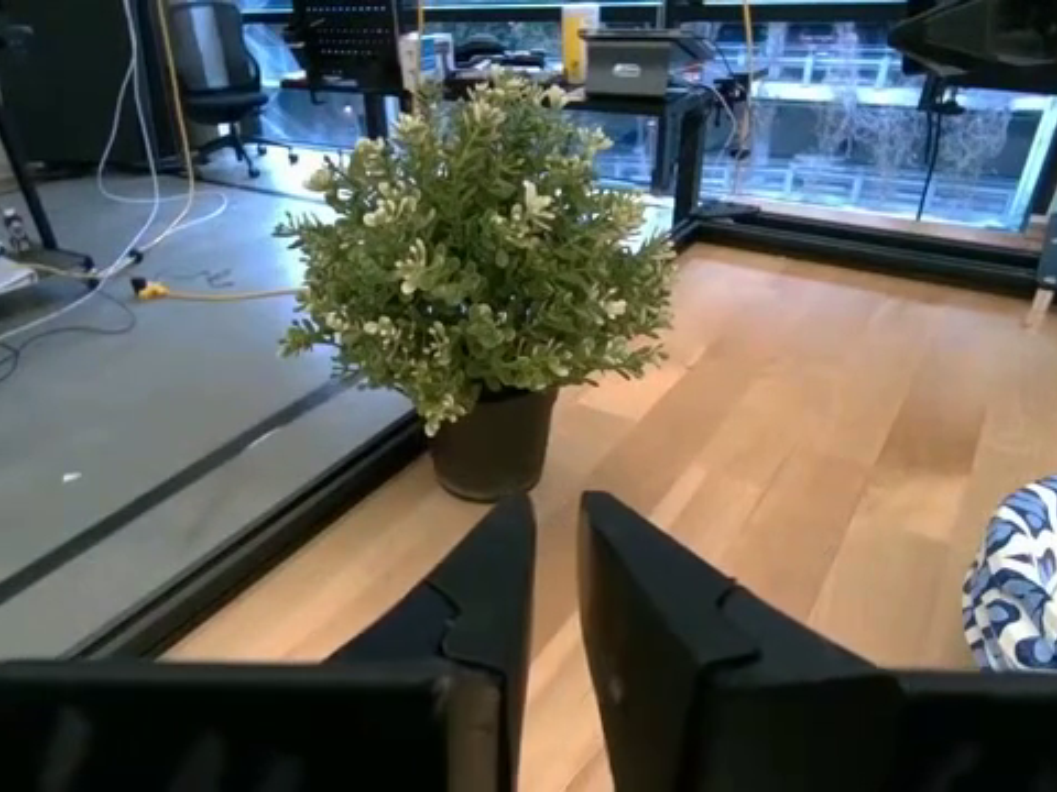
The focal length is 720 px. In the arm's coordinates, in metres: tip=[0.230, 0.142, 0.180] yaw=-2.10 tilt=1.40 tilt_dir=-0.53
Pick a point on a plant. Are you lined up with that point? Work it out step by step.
Plant: pixel (483, 289)
Spot straight below the gripper: below the picture
Offset right in the picture ≈ -0.016 m
Offset up in the picture ≈ 0.204 m
Picture right, in the arm's axes = (cos(yaw), sin(yaw)) = (cos(-2.10), sin(-2.10)) = (-0.505, -0.863)
Picture up, in the arm's axes = (-sin(yaw), cos(yaw)) = (0.863, -0.505)
Move = offset right × picture right + offset up × picture up = -0.016 × (-0.505, -0.863) + 0.204 × (0.863, -0.505) = (0.184, -0.089) m
Goal = tip + move = (0.230, 0.142) + (0.184, -0.089) = (0.414, 0.053) m
Distance to move = √(0.184² + (-0.089)²) = 0.204 m
Lined up (within 0.02 m)? 0.204 ≥ 0.02, so no
